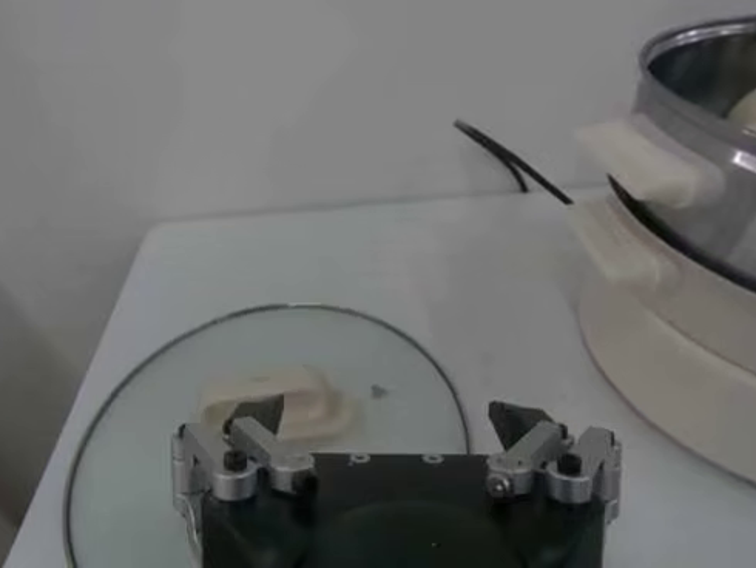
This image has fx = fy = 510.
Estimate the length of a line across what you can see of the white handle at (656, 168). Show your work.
Physical size ≈ 7.6 cm
Endpoints: (595, 125), (702, 201)
Apparent size = √((702 - 595)² + (201 - 125)²) = 131 px
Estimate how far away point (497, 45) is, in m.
0.513
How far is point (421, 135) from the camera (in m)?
0.565
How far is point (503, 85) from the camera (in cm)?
54.0
